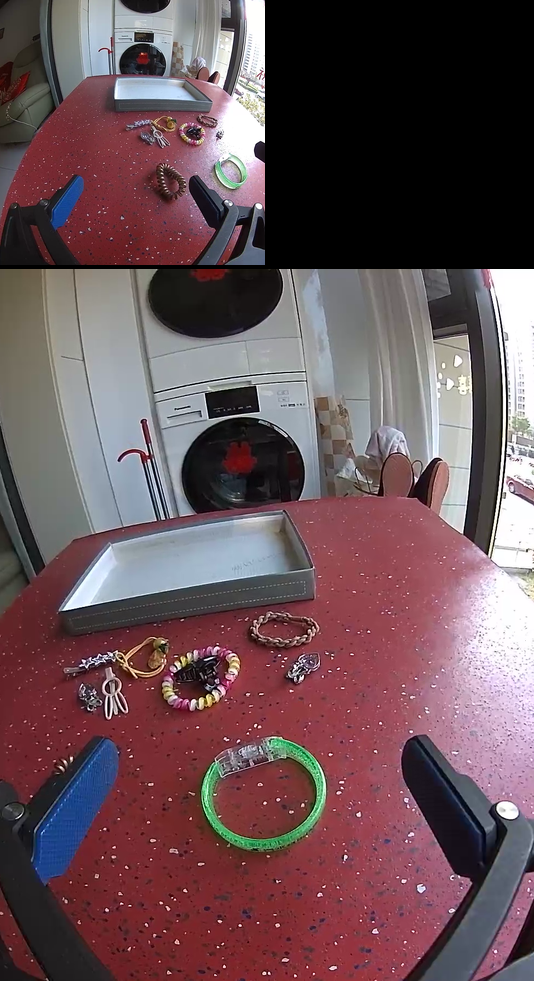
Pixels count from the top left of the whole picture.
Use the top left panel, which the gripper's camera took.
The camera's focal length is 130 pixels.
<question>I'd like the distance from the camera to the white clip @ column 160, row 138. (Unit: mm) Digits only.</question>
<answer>242</answer>
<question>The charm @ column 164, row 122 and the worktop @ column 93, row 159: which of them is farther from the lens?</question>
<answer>charm</answer>
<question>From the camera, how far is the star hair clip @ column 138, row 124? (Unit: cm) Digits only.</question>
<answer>27.1</answer>
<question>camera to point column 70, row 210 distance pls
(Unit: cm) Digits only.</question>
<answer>7.5</answer>
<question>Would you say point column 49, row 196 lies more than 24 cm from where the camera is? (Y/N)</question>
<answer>N</answer>
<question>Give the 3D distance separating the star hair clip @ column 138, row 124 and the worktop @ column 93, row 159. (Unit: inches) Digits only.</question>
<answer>4.8</answer>
